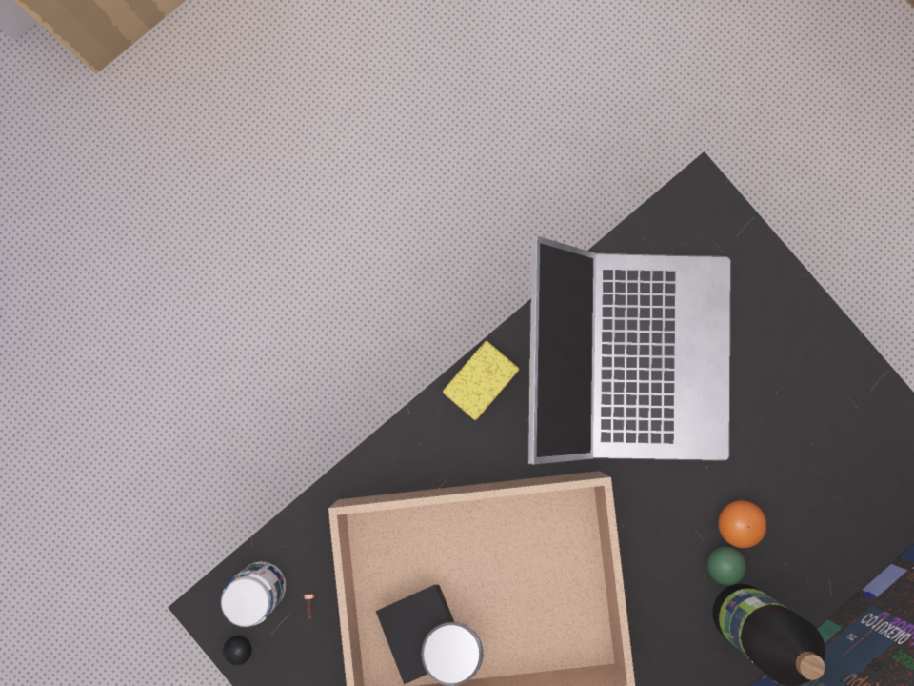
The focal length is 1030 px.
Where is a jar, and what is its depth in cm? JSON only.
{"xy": [253, 594], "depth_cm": 143.5}
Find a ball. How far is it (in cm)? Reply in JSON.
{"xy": [726, 565], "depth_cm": 151.0}
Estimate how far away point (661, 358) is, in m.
1.568
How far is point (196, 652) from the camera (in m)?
2.203
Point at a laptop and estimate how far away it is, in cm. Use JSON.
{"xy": [628, 355], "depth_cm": 156.9}
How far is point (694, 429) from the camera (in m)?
1.563
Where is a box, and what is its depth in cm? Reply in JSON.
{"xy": [413, 628], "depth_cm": 148.7}
